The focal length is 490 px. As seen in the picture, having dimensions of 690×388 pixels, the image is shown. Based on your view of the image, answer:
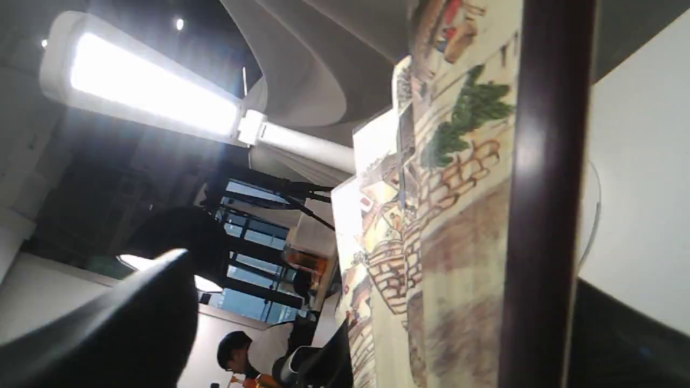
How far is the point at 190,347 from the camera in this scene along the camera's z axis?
11.5 cm

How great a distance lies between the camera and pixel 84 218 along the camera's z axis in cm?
472.8

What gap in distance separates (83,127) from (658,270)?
205.02 inches

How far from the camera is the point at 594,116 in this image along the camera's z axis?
478 mm

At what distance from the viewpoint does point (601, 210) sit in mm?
416

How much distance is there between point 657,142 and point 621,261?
0.309ft

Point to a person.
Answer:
(243, 350)

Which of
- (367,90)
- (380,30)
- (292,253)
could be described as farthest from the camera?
(292,253)

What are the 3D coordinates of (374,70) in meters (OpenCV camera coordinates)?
(0.105, -0.406, 2.025)

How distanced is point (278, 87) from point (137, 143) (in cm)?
320.4

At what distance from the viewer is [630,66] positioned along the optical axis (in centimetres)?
44.4

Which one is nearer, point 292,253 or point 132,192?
point 292,253

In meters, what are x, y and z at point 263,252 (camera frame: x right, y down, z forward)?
(-0.797, 0.786, 4.526)

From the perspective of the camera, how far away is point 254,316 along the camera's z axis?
4551mm

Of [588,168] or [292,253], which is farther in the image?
[292,253]

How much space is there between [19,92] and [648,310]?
470.0cm

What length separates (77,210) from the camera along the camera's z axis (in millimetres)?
4688

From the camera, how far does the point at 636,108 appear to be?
0.416m
